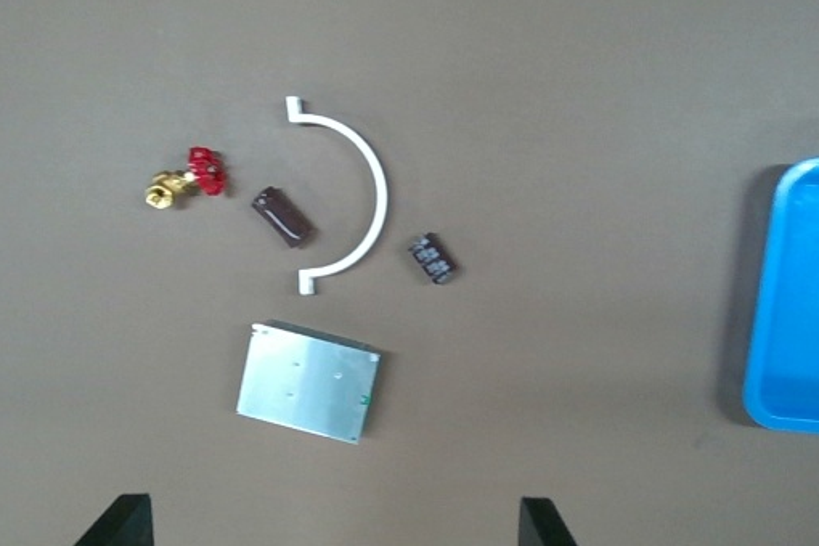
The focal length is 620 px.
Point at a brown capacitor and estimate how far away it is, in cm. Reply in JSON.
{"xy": [270, 201], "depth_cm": 62.5}
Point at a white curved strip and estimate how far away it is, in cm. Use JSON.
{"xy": [307, 277], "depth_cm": 63.2}
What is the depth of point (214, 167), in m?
0.623
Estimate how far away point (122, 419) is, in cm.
69.5
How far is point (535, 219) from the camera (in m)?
0.629
